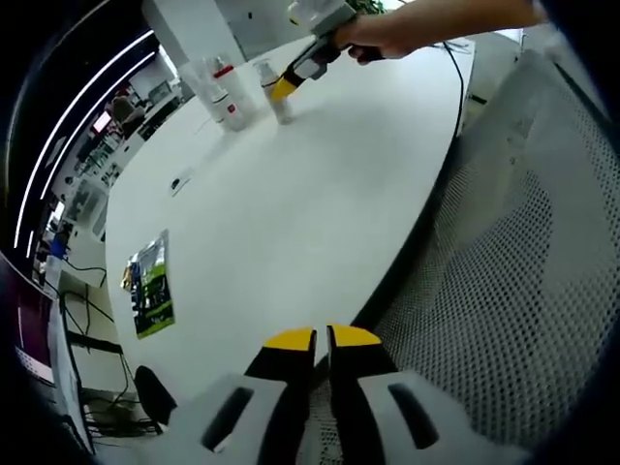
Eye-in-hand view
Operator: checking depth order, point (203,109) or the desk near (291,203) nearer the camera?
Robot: the desk near (291,203)
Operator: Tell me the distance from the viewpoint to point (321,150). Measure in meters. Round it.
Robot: about 0.26 m
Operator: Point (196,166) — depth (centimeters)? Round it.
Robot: about 34 cm
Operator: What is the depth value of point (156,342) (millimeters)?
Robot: about 189 mm
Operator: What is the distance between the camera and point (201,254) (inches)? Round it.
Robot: about 9 in
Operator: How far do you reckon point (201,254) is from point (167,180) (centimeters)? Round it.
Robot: about 27 cm
